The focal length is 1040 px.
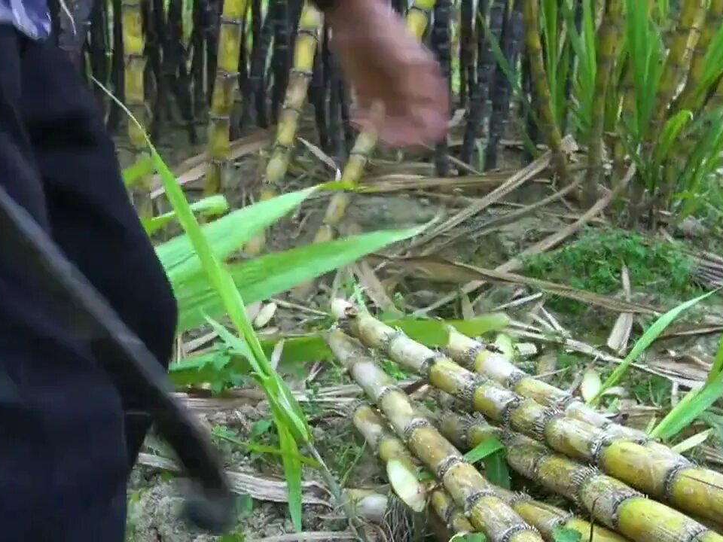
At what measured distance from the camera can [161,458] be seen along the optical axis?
1270mm

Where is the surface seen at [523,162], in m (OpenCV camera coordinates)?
(0.34, -0.23, 2.21)

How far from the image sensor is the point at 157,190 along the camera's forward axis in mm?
1900

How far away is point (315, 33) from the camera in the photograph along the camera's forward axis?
70.9 inches

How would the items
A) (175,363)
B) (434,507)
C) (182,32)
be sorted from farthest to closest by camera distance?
(182,32) → (175,363) → (434,507)

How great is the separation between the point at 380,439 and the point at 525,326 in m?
0.49

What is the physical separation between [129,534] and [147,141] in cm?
44

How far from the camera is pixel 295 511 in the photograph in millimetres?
1119

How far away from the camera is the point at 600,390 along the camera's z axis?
1.31 m

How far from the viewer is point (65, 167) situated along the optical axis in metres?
0.84

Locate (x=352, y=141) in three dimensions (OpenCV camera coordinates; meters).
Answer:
(-0.02, -0.26, 2.09)

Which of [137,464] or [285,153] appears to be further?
[285,153]

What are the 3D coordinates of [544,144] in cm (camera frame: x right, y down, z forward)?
(38, -27, 221)

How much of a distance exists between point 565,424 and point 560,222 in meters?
0.99

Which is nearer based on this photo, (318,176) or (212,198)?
(212,198)

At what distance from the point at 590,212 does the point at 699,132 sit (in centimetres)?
24

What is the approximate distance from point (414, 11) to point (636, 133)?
0.46m

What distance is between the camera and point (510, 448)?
115 cm

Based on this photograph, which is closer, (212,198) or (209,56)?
(212,198)

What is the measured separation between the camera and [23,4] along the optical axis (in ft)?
2.40

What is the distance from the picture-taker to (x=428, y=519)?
1123 millimetres

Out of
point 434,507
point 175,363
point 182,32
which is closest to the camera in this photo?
point 434,507

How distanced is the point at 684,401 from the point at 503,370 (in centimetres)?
22
